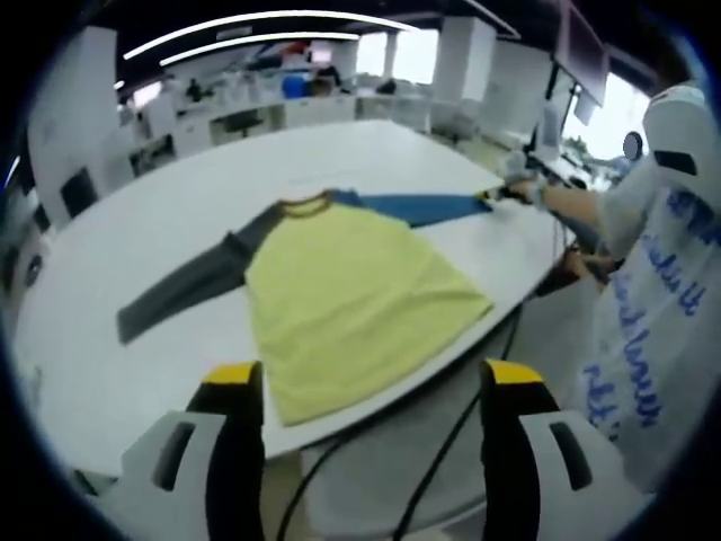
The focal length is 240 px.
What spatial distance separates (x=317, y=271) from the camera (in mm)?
395

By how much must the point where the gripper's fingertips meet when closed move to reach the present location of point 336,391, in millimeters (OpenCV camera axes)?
(-39, 106, 139)

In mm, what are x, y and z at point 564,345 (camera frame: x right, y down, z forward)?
(267, 110, 232)

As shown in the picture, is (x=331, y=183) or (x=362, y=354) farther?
(x=331, y=183)

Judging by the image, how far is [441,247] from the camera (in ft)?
1.546

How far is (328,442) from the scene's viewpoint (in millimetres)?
224

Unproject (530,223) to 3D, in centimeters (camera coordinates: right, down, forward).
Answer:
(47.4, -12.1, 58.7)

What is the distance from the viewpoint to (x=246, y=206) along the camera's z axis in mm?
518

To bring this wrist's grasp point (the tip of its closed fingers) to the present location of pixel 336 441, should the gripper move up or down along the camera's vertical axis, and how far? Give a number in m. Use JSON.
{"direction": "down", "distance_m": 0.159}

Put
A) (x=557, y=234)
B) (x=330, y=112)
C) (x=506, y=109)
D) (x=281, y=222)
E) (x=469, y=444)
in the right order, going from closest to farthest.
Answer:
(x=469, y=444), (x=281, y=222), (x=557, y=234), (x=330, y=112), (x=506, y=109)

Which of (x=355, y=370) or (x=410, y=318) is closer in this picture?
(x=355, y=370)

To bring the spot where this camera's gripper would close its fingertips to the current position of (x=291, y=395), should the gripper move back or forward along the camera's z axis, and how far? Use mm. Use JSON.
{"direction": "forward", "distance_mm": 128}

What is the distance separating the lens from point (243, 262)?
39.1 cm

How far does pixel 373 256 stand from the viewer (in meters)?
0.432

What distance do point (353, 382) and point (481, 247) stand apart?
1.268 ft

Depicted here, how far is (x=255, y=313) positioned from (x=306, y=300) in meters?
0.084

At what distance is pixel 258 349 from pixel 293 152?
71.9 centimetres

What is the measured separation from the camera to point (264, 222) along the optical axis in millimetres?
470

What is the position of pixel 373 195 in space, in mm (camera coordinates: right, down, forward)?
(9, -173, 582)

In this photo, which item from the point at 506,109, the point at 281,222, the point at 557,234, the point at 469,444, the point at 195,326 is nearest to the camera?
the point at 469,444

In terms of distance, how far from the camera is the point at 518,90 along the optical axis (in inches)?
114.88

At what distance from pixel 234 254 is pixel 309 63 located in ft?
17.785

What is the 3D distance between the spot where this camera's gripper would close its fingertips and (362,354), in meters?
0.192

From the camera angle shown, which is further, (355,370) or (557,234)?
(557,234)

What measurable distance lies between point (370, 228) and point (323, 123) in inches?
89.66

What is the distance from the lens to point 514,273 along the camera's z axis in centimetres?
43.8

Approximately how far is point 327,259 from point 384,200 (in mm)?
245
